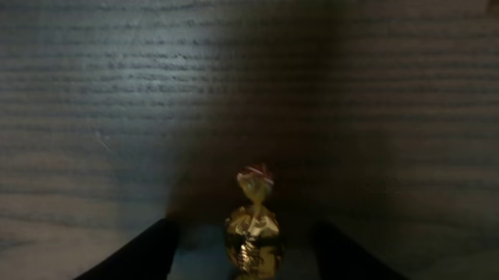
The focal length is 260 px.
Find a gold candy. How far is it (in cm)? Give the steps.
Location: (253, 232)
Edges: (225, 228), (276, 220)
Span in the image = √((276 - 225)² + (228 - 220)²) = 52 px
Physical span ≈ 1.7 cm
Distance = focal length × physical span / span in the image = 260 × 1.7 / 52 = 8.5 cm
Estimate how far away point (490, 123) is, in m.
0.09
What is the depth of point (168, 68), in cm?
8.2
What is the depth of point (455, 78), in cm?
8.3
